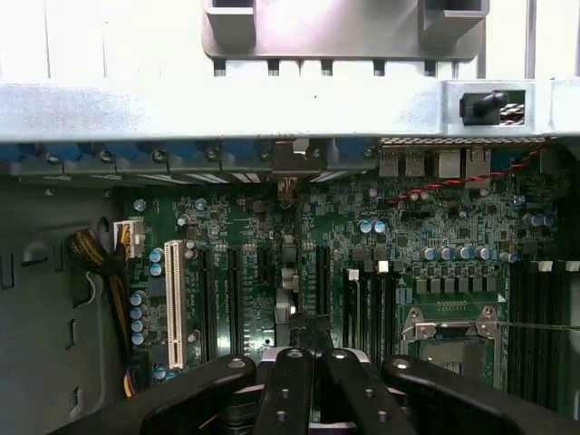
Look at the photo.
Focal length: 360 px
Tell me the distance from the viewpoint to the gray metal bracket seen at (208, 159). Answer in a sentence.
That's 13.7 cm.
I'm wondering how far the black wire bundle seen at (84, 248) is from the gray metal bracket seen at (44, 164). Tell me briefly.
Roughly 5.5 cm.
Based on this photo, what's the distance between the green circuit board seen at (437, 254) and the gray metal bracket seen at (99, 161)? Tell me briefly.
Straight line: 21.9 cm.
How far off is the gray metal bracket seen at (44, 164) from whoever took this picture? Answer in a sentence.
It's 13.4 cm away.
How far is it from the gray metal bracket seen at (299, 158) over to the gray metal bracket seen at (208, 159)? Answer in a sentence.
I'd say 3.5 cm.
